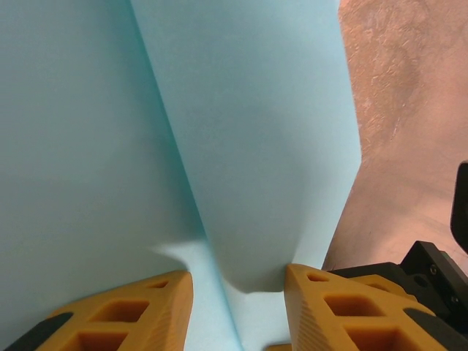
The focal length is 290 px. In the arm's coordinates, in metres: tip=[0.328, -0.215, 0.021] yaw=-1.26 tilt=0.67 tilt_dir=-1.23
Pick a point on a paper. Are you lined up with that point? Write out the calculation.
Paper: at (256, 131)
Where the gripper would land, going straight down: (225, 270)
Offset right in the picture ~ 0.008 m
Offset up in the picture ~ 0.048 m
Picture right, in the arm's axes = (cos(yaw), sin(yaw)) = (cos(-1.26), sin(-1.26)) = (0.306, -0.952)
Picture up, in the arm's axes = (-sin(yaw), cos(yaw)) = (0.952, 0.306)
Move = offset right * picture right + offset up * picture up = 0.008 * (0.306, -0.952) + 0.048 * (0.952, 0.306) = (0.048, 0.007) m
Goal = tip + move = (0.328, -0.215) + (0.048, 0.007) = (0.376, -0.208) m
Length of the move = sqrt(0.048**2 + 0.007**2) = 0.049 m
Lined up (within 0.02 m)? 0.049 >= 0.02, so no
